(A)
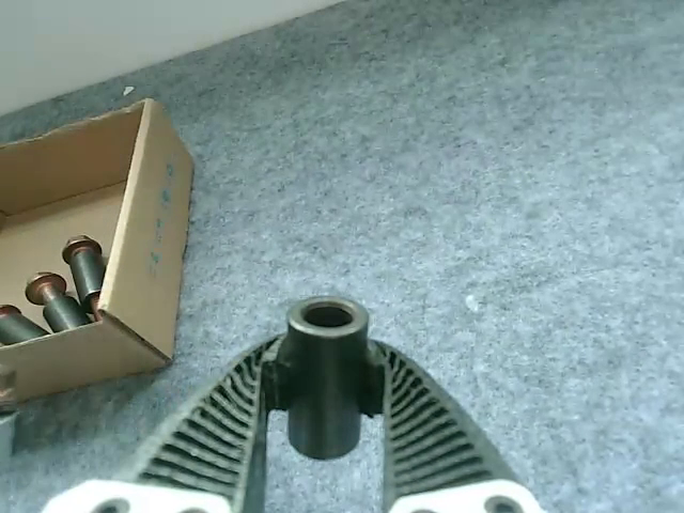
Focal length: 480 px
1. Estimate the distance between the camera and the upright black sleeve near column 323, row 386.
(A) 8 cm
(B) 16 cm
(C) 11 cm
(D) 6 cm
(C)
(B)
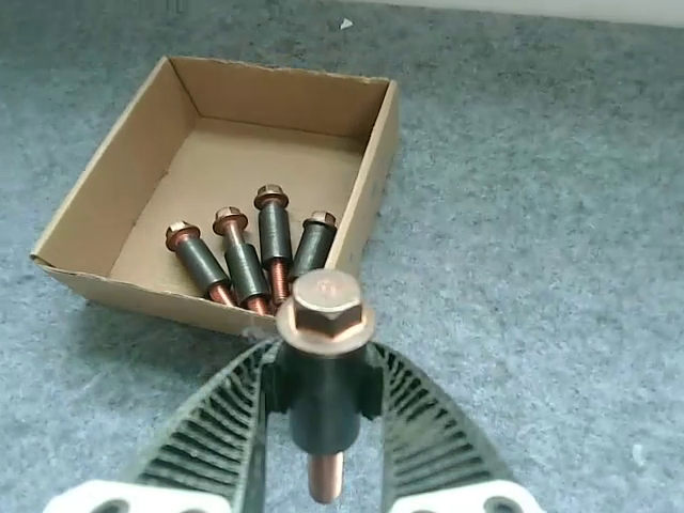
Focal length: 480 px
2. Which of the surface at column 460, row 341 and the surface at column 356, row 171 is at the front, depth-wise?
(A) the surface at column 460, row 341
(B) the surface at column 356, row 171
(A)
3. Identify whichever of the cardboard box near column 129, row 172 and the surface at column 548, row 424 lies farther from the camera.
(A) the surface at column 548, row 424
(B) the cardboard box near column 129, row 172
(B)
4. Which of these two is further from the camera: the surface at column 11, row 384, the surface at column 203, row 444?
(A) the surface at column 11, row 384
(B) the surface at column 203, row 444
(A)
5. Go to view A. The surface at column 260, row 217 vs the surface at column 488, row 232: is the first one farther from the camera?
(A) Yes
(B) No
(A)
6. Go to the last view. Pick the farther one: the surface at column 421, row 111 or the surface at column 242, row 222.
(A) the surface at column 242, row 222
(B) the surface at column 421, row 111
(B)
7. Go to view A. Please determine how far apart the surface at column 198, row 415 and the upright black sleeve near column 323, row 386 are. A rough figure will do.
3 cm.
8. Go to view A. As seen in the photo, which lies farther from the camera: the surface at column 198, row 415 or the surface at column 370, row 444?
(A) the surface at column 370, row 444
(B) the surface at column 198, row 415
(A)
